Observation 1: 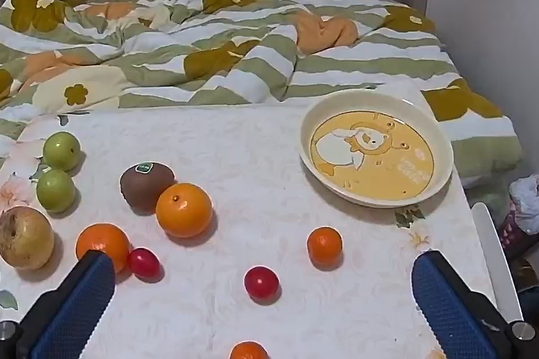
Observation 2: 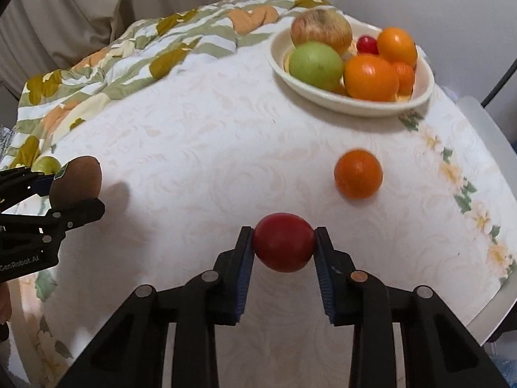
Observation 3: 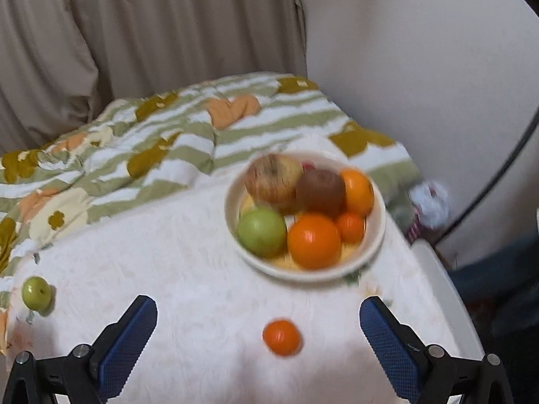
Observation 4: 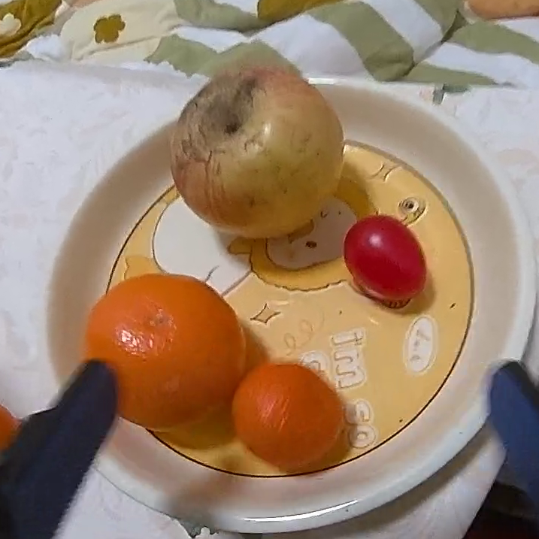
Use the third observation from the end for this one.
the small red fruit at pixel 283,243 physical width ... 31 mm
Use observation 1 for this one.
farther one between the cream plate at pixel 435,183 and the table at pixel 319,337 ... the cream plate
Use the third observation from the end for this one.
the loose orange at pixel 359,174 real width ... 37 mm
